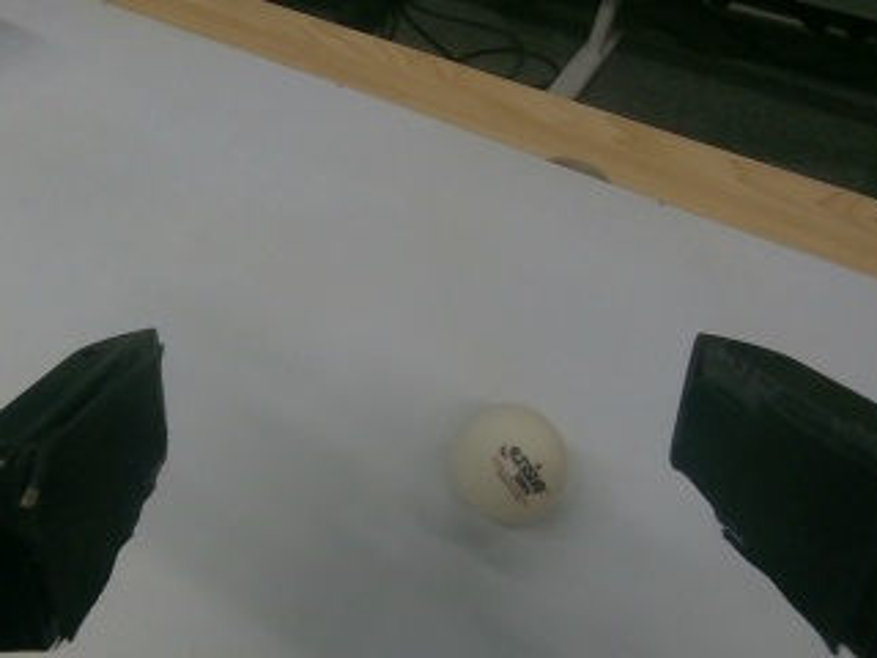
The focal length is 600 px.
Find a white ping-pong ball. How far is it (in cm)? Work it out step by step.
Pixel: (511, 456)
Edges: (509, 407), (509, 522)
Size in the image = 522 − 407 = 115 px
Physical size ≈ 3.7 cm
Distance from the camera = focal length × physical size ÷ size in the image = 600 × 3.7 ÷ 115 = 19.3 cm
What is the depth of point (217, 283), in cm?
27.8
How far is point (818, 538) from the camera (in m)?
0.066
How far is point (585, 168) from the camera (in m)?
0.368
